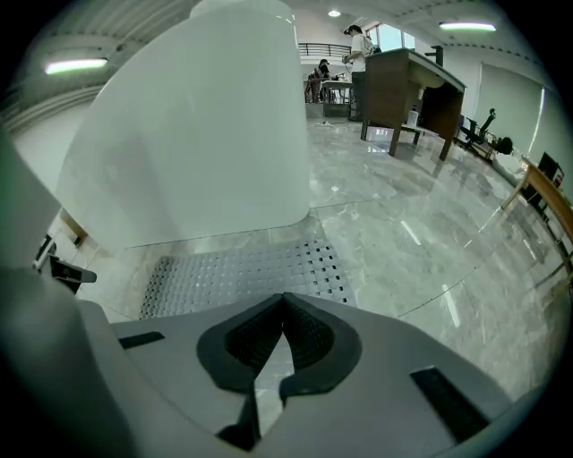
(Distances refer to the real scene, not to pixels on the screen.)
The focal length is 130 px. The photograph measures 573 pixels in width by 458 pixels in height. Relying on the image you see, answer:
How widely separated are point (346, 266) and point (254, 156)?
0.350m

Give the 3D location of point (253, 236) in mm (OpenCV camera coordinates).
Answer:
(-99, 37, 437)

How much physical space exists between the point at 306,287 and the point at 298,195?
246mm

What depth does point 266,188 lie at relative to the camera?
0.345 m

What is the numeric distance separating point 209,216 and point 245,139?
0.863 ft

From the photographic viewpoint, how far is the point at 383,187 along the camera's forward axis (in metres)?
0.525

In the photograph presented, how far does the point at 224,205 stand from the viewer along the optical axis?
37.0 centimetres

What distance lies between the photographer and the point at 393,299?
24.3 cm

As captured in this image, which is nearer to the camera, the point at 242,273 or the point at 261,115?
the point at 261,115

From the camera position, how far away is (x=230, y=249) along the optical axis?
413 millimetres

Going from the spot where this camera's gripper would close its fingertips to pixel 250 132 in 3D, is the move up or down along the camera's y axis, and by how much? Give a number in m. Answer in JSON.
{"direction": "up", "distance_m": 0.244}

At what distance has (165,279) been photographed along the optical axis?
0.358 metres

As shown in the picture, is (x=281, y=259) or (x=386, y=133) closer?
(x=281, y=259)

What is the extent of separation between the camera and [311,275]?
1.048ft

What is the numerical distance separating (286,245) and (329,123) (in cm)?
218.7

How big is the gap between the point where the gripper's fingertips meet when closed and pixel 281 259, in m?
0.258

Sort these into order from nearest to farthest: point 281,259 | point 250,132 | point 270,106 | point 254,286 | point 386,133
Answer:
point 270,106
point 250,132
point 254,286
point 281,259
point 386,133

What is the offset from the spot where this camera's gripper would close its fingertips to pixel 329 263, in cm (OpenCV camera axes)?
(12.3, 4.5, 22.5)

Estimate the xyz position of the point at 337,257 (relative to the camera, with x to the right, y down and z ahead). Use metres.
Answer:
(0.144, 0.085, 0.342)

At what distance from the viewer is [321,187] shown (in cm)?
57.3

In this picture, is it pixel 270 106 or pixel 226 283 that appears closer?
pixel 270 106

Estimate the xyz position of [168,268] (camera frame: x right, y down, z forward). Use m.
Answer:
(-0.415, 0.157, 0.387)

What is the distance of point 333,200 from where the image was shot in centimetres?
50.1

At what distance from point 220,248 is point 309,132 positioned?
156.5 cm

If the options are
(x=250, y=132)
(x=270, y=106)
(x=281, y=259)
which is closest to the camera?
(x=270, y=106)

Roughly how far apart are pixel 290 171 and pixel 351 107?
10.328ft

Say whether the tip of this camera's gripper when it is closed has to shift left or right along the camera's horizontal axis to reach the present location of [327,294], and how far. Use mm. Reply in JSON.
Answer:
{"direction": "right", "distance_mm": 106}
